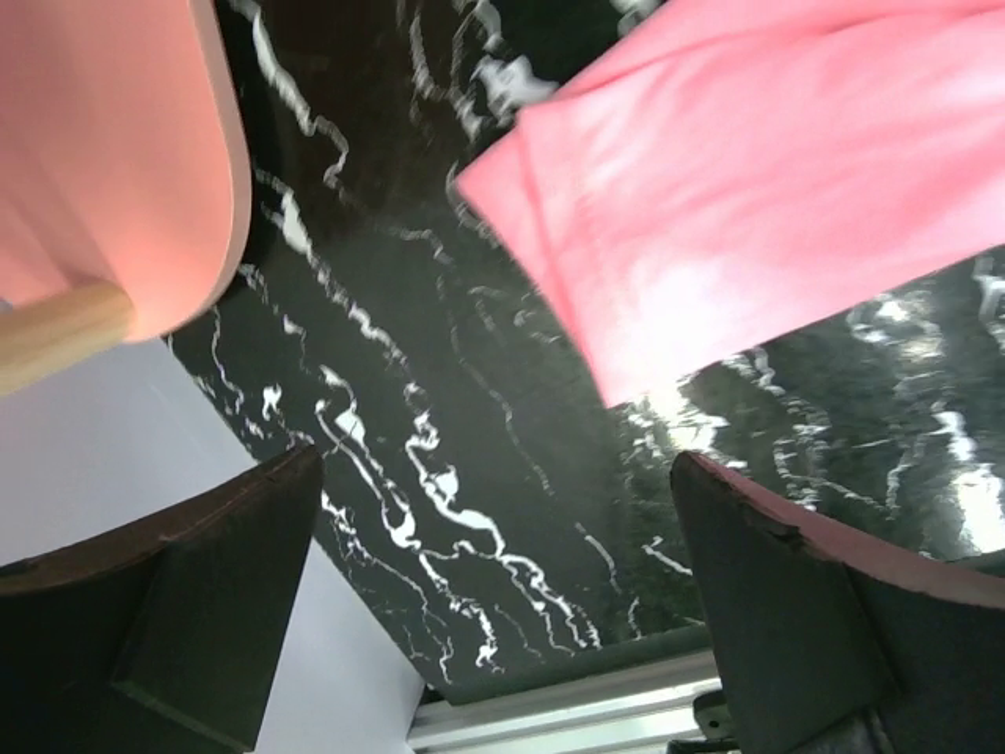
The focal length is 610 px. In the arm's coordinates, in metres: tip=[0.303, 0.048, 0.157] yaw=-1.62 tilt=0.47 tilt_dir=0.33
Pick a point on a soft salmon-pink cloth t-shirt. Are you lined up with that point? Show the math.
Soft salmon-pink cloth t-shirt: pixel (759, 165)
Spot straight below the gripper: (558, 302)
Error right in the image ≈ 0.075 m
Error up in the image ≈ 0.060 m
Image right, in the arm's axes = (cos(yaw), sin(yaw)) = (cos(-1.62), sin(-1.62)) = (-0.049, -0.999)
Image up, in the arm's axes = (-sin(yaw), cos(yaw)) = (0.999, -0.049)
Move = error right × image right + error up × image up = 0.075 × (-0.049, -0.999) + 0.060 × (0.999, -0.049) = (0.056, -0.078) m
New position = tip + move = (0.303, 0.048) + (0.056, -0.078) = (0.359, -0.030) m
Distance to move = √(0.056² + (-0.078)²) = 0.096 m
Lined up (within 0.02 m)? 0.096 ≥ 0.02, so no
